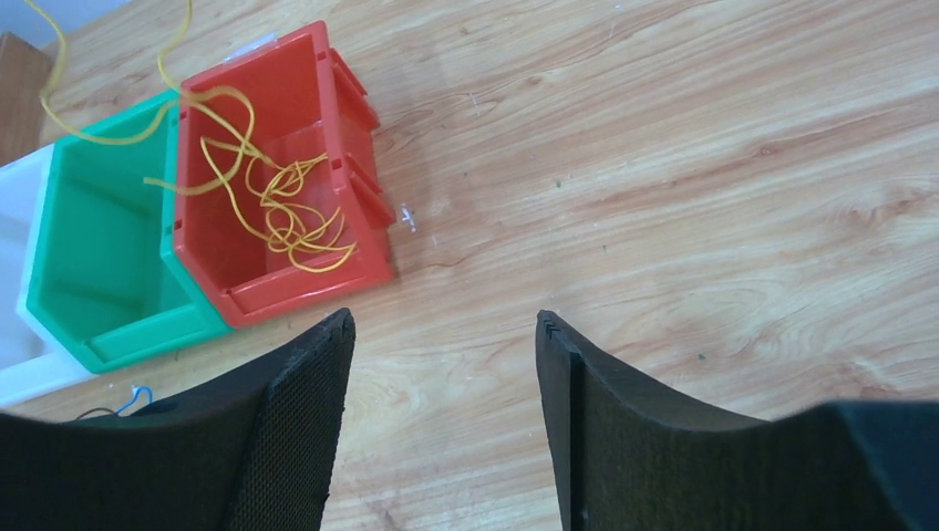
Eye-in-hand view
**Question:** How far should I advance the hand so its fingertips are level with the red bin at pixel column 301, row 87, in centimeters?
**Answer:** 25.1

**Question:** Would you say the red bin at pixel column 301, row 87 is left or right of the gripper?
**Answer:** left

